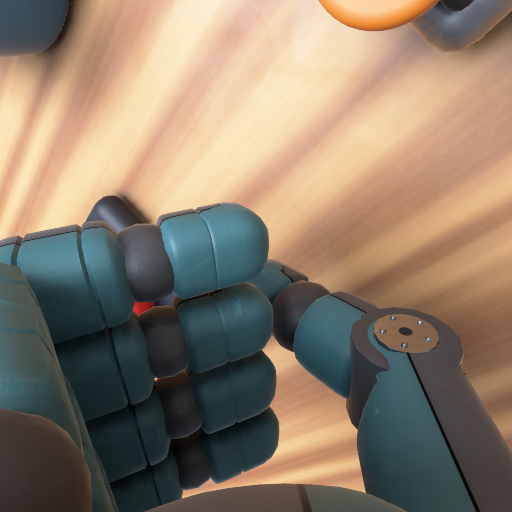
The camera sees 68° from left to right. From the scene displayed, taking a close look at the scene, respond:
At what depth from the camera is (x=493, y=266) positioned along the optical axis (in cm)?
17.6

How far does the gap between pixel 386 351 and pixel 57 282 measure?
0.088m

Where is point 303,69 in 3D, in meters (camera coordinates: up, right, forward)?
(0.085, 0.022, 0.174)

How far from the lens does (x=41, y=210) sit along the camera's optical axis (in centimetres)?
30.3

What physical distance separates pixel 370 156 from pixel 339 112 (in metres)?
0.025

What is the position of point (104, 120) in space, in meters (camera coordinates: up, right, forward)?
(0.084, -0.094, 0.236)

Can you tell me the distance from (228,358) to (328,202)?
106 millimetres

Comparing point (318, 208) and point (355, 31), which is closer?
point (355, 31)

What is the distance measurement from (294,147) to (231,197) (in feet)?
0.161

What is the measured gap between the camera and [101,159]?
9.89 inches

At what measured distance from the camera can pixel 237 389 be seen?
0.426 ft

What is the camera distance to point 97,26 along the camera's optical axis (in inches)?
8.24

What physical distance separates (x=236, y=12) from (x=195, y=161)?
0.077 m

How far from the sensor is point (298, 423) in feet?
0.931

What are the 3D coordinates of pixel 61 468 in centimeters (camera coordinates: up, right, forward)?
(-2.6, -2.4, 4.7)

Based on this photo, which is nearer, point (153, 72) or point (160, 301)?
point (153, 72)

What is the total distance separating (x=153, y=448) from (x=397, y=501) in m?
0.077

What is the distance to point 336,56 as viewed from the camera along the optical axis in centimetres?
16.6

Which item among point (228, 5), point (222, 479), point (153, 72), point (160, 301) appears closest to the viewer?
point (222, 479)

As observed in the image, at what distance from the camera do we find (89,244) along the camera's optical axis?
0.093 meters

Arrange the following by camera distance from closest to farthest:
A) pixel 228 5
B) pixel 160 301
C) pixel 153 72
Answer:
pixel 228 5 → pixel 153 72 → pixel 160 301

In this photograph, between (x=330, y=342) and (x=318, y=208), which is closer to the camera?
(x=330, y=342)

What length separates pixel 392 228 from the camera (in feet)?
0.619
